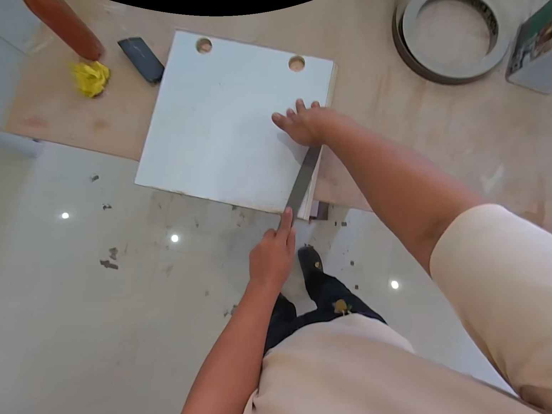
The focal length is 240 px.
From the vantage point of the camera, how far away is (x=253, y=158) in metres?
0.511

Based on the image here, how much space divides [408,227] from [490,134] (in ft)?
1.492

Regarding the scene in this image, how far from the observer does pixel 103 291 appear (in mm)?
1303

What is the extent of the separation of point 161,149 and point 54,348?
4.717 ft

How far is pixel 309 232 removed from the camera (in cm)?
125.2

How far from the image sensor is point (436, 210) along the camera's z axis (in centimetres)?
22.3

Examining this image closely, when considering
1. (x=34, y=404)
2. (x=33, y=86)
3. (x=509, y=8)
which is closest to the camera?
(x=33, y=86)

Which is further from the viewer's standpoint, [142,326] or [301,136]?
[142,326]

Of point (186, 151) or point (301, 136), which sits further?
point (186, 151)

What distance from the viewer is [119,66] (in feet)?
1.780

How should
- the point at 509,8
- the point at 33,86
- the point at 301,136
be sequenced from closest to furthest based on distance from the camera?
the point at 301,136 < the point at 33,86 < the point at 509,8

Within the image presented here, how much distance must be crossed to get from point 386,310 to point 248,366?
40.25 inches

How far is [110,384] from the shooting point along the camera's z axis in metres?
1.276

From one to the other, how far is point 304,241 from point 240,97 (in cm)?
86.7

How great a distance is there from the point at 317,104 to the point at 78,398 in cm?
177.1

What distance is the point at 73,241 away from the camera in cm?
131.1

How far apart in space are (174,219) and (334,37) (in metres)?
1.075

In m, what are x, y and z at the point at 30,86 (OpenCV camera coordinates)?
(-0.504, -0.249, 0.501)

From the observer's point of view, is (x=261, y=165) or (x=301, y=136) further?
(x=261, y=165)

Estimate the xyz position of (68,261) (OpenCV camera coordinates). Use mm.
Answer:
(-1105, 290, 1301)

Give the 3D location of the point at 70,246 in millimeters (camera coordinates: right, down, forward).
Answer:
(-1107, 211, 1309)

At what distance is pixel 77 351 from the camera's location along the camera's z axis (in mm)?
1264

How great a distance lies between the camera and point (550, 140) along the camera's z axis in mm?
515
